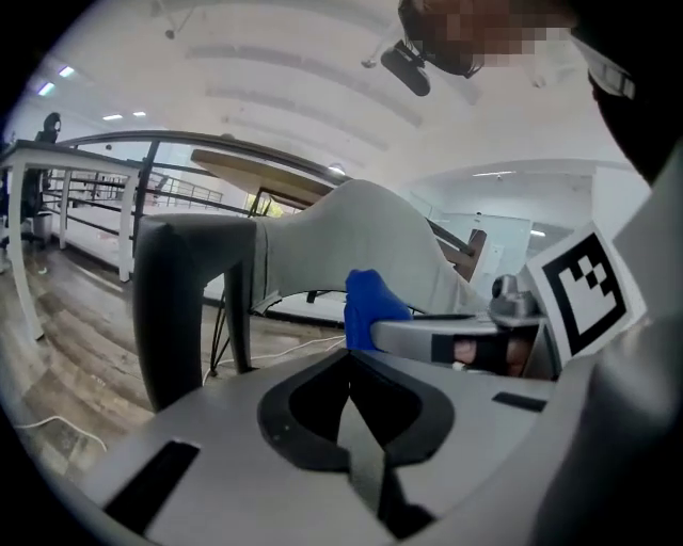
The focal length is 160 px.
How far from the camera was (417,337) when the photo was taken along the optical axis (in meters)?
0.103

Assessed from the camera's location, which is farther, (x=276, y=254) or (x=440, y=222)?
(x=440, y=222)

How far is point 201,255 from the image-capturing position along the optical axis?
0.062m

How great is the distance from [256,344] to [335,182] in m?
1.046

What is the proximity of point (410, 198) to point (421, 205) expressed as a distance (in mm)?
375

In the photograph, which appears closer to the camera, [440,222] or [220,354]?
[220,354]

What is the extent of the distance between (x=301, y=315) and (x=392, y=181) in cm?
363.8

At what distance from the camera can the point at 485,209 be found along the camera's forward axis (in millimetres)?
2722

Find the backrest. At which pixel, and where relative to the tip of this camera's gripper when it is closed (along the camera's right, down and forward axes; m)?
(342, 244), offset (-0.013, -0.108, 0.206)

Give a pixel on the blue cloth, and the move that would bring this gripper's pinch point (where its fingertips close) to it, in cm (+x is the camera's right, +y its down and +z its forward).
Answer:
(369,308), offset (1.5, -2.0, 3.5)

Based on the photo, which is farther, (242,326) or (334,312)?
(334,312)

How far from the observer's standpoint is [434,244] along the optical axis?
0.389m

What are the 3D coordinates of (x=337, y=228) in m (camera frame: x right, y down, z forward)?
(-0.013, -0.083, 0.300)

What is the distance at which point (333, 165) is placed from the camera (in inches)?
140.38

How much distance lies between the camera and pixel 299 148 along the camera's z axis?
4165 mm

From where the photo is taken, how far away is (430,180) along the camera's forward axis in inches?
100.54

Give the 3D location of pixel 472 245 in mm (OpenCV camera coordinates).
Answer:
(1465, -306, 1560)

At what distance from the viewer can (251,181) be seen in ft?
1.208

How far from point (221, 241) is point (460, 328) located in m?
0.153
